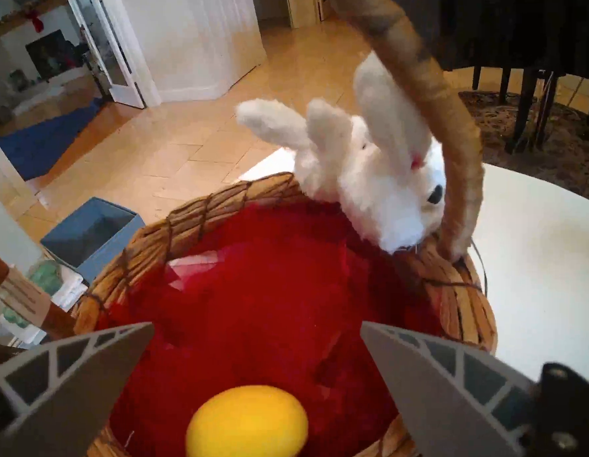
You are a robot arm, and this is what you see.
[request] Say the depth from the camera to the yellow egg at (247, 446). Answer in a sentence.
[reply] From where the picture was taken, the yellow egg at (247, 446) is about 115 mm away.
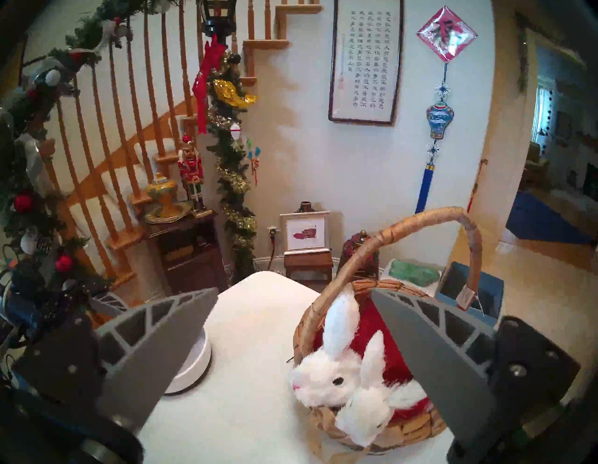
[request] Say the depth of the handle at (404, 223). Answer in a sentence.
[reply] From where the picture was taken, the handle at (404, 223) is about 196 mm away.
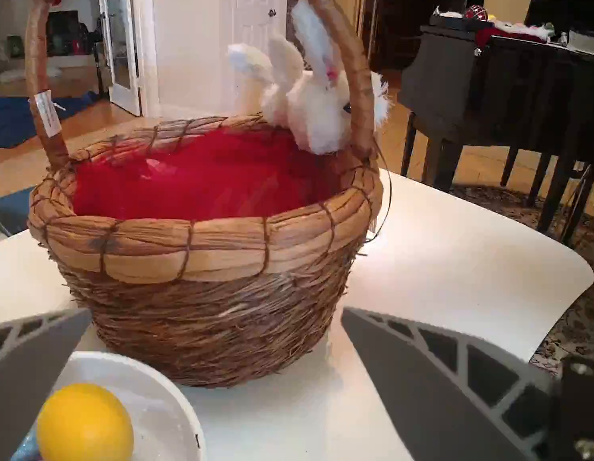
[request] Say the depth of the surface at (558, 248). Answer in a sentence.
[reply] From where the picture was taken, the surface at (558, 248) is about 451 mm away.
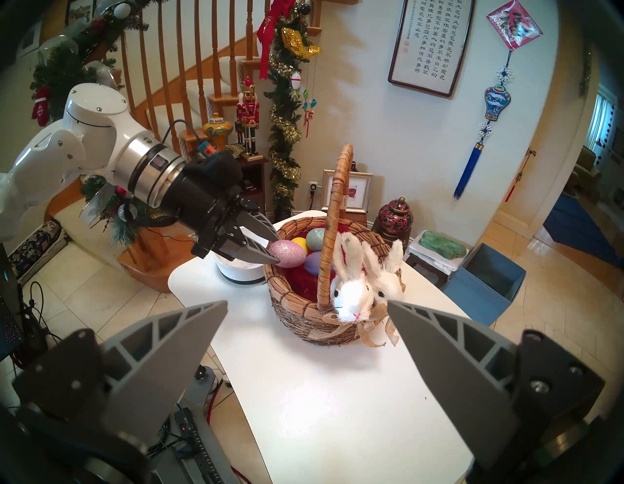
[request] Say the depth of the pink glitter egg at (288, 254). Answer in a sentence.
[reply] From where the picture was taken, the pink glitter egg at (288, 254) is about 341 mm away.
